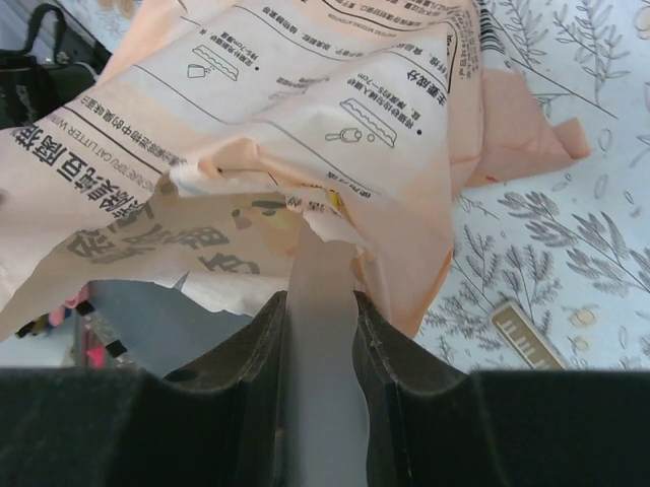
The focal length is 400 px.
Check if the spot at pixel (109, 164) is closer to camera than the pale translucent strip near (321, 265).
No

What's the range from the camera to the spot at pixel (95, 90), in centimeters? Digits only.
17.7

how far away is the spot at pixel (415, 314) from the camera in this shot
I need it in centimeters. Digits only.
16.9

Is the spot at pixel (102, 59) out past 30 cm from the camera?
Yes

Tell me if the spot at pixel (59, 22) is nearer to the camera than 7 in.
No

